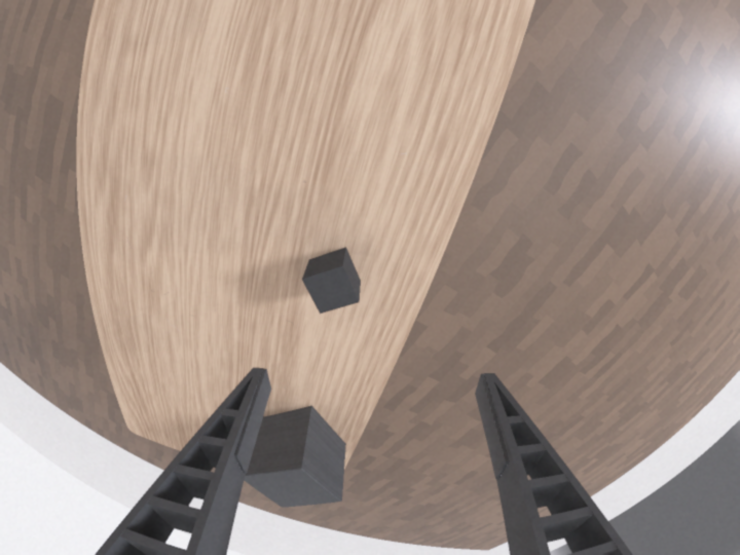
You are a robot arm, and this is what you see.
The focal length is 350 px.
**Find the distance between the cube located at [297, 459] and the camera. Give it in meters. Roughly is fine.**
about 0.21 m

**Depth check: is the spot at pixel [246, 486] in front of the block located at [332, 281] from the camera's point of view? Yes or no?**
no

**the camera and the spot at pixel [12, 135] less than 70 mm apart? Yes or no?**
no

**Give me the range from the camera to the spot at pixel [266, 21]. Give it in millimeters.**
about 131 mm

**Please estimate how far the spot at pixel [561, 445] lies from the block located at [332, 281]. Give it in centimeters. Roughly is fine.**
about 30 cm

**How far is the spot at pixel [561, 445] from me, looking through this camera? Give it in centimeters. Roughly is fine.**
about 29 cm

